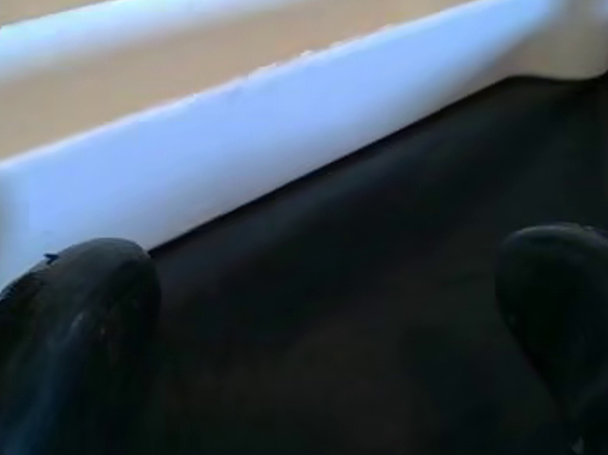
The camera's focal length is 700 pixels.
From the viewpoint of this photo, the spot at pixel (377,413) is 5 inches away.
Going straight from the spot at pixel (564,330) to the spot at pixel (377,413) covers 2 inches.
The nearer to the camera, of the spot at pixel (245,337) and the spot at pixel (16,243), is the spot at pixel (16,243).
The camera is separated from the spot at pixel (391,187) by 7 inches.
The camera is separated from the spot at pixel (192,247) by 6 inches.
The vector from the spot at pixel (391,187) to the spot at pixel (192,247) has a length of 2 inches.
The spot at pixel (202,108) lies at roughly 5 inches from the camera.
